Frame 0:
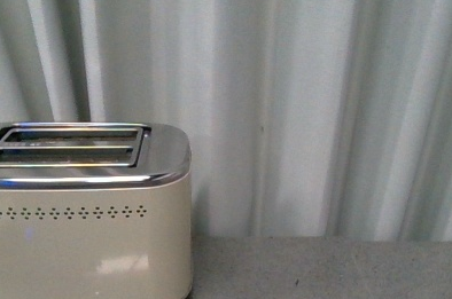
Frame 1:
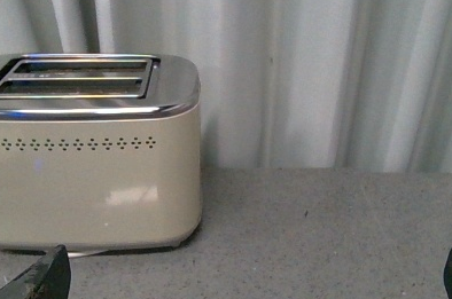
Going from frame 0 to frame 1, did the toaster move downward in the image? No.
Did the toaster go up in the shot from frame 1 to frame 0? No.
